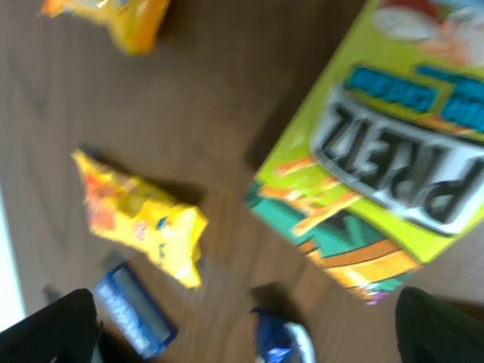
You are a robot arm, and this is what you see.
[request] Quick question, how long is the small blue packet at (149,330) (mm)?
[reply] roughly 77 millimeters
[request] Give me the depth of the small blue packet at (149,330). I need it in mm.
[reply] roughly 279 millimeters
